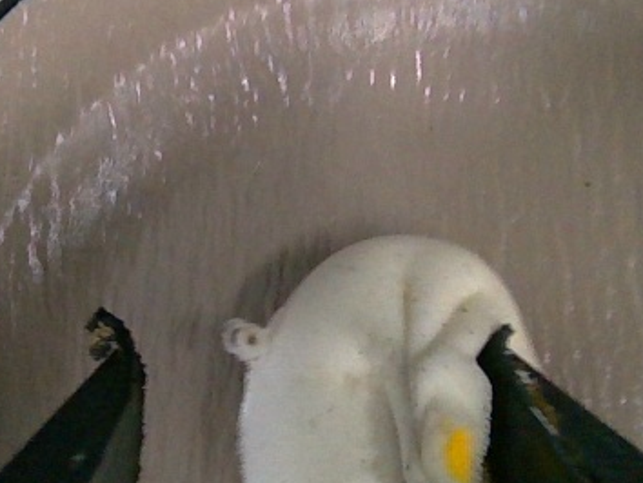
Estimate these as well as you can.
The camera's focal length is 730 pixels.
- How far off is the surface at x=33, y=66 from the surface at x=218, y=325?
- 65 mm
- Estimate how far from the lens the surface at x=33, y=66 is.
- 142 mm
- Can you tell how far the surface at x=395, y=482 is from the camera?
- 91 mm
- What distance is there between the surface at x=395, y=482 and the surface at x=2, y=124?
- 105 mm
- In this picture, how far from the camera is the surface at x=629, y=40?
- 131 mm
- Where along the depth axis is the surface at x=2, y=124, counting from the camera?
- 142 mm
